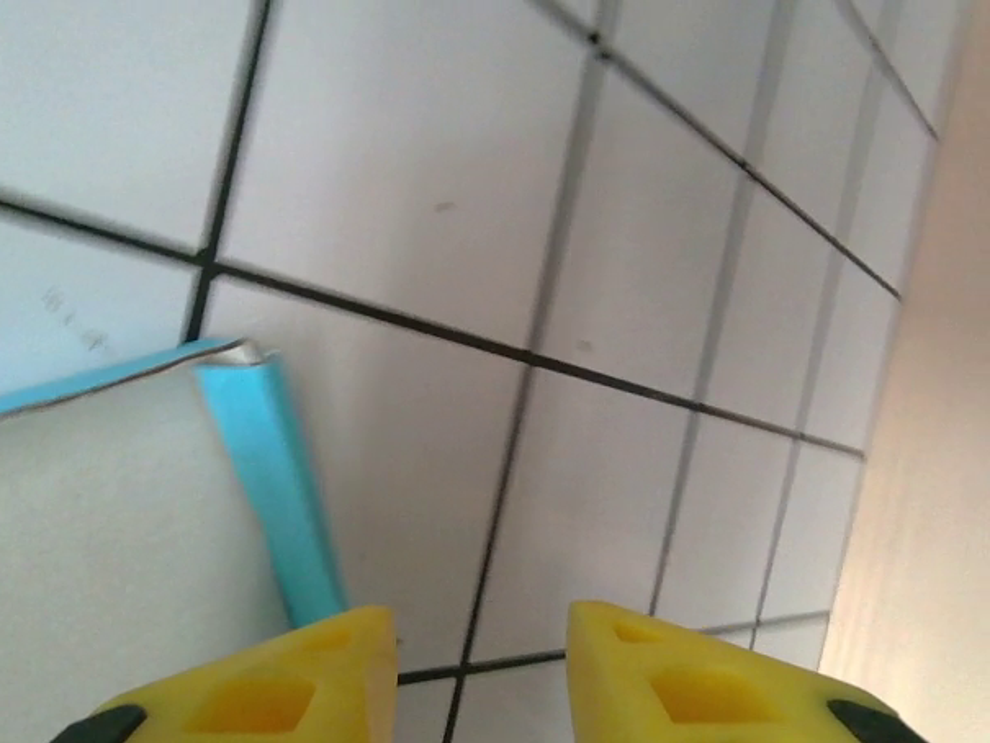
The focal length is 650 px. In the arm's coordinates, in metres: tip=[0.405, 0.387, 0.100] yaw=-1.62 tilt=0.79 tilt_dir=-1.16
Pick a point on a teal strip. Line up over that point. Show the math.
Teal strip: pixel (283, 475)
Spot straight below the gripper: (268, 523)
Gap right in the image ≈ 0.001 m
Gap up in the image ≈ 0.012 m
Image right, in the arm's axes = (cos(yaw), sin(yaw)) = (cos(-1.62), sin(-1.62)) = (-0.049, -0.999)
Image up, in the arm's axes = (-sin(yaw), cos(yaw)) = (0.999, -0.049)
Move = gap right × image right + gap up × image up = 0.001 × (-0.049, -0.999) + 0.012 × (0.999, -0.049) = (0.012, -0.002) m
Target = tip + move = (0.405, 0.387) + (0.012, -0.002) = (0.417, 0.385) m
Distance to move = √(0.012² + (-0.002)²) = 0.012 m
Lined up before moving (within 0.02 m)? 0.012 < 0.02, so yes
